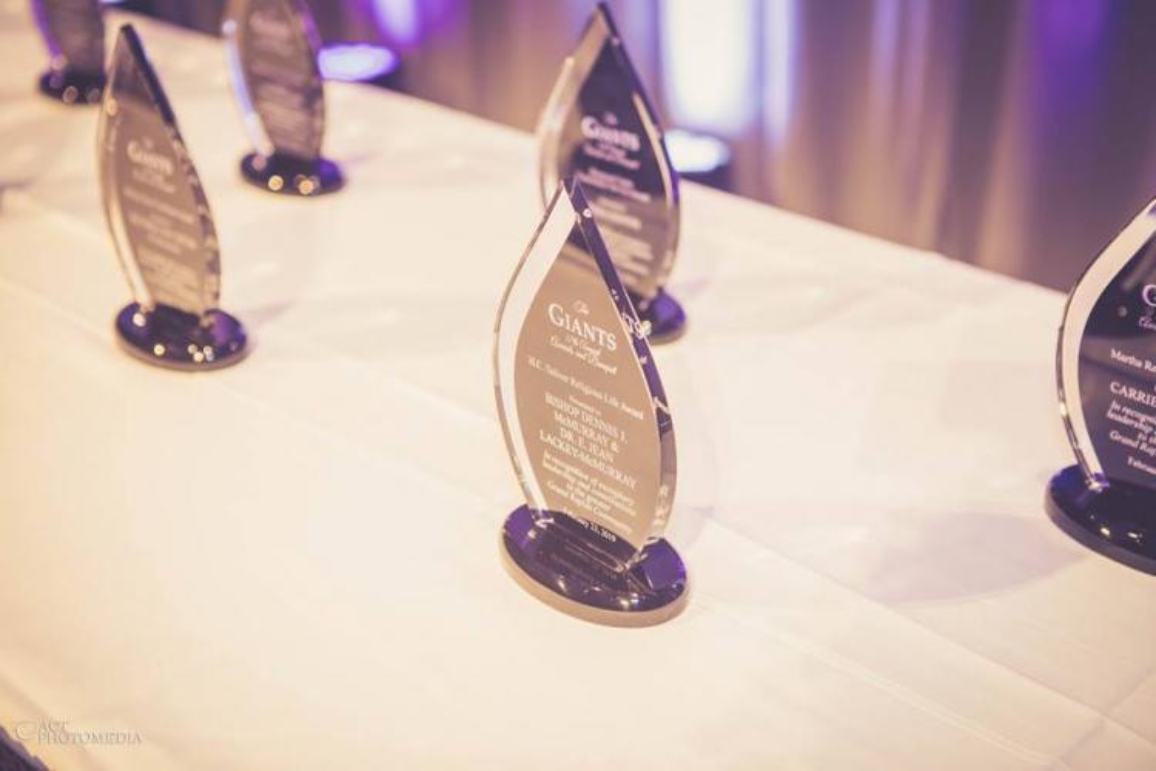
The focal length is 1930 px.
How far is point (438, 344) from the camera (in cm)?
125.3
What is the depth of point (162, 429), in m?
1.136
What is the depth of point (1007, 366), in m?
1.257
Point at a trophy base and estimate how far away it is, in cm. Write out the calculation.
Pixel: (592, 574)
Edge pixels: (503, 543), (685, 605)
Size in the image = √((685 − 503)² + (605 − 543)²) = 192 px
True size ≈ 9.9 cm
Distance from the camera = focal length × true size / size in the image = 1930 × 9.9 / 192 = 99.5 cm
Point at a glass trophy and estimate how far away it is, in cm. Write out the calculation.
Pixel: (586, 432)
Edge pixels: (555, 195), (611, 623)
Size in the image = √((611 − 555)² + (623 − 195)²) = 432 px
True size ≈ 21.6 cm
Distance from the camera = focal length × true size / size in the image = 1930 × 21.6 / 432 = 96.5 cm
